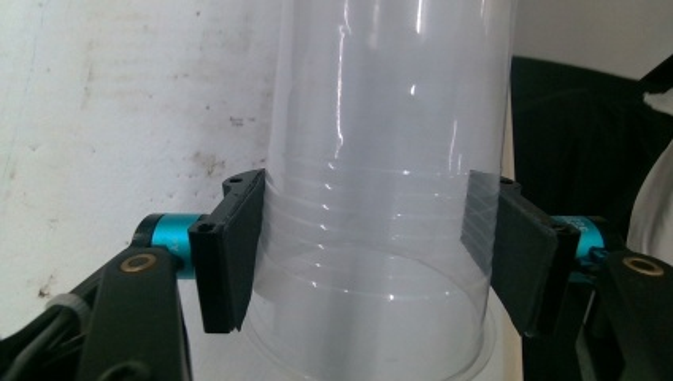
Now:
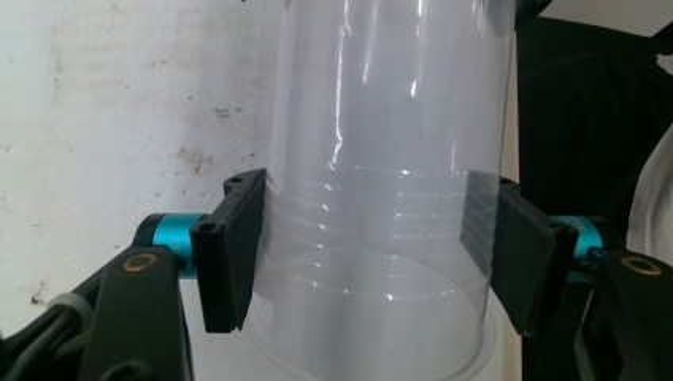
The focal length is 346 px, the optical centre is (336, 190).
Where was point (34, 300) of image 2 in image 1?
[41, 293]
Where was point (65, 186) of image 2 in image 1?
[84, 184]
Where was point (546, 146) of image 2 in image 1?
[543, 172]
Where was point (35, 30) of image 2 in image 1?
[73, 46]
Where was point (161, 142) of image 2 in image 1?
[177, 146]
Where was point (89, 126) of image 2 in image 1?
[112, 130]
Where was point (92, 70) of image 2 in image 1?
[120, 81]
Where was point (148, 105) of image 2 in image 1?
[168, 113]
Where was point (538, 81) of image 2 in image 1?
[533, 112]
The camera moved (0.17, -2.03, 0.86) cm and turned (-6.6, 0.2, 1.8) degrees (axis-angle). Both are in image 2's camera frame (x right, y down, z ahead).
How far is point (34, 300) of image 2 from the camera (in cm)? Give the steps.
Same point in image 1: (41, 293)
Lens distortion: small
Without the rotation = (41, 293) rotated by (6.6, -0.2, -1.8) degrees = (50, 260)
Disparity in y = 260 - 300 = -40 px
Pixels from centre = 260 - 190 = 70 px
Depth = (focal length * move down - pixels from centre * move ahead) / disparity = (346 * (-2.03) - 70 * 0.86) / (-40) = (-702.38 - 60.2) / (-40) = -762.58 / (-40) = 19.1 cm
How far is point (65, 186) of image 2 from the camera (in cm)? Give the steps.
Same point in image 1: (84, 184)
Lens distortion: small
Without the rotation = (84, 184) rotated by (6.6, -0.2, -1.8) degrees = (80, 152)
Disparity in y = 152 - 186 = -34 px
Pixels from centre = 152 - 190 = -38 px
Depth = (focal length * move down - pixels from centre * move ahead) / disparity = (346 * (-2.03) - (-38) * 0.86) / (-34) = (-702.38 - (-32.68)) / (-34) = -669.7 / (-34) = 19.7 cm
